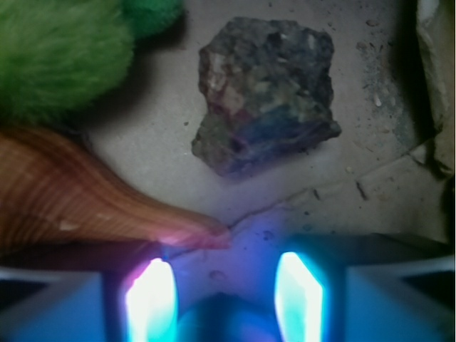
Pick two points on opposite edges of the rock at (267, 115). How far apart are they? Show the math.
Real size ~ 3.7 cm
Endpoints: (264, 169), (274, 20)
Apparent size = sqrt((274 - 264)**2 + (169 - 20)**2) = 149 px
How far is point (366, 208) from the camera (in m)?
0.069
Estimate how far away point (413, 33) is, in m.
0.069
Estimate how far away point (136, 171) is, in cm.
6.6
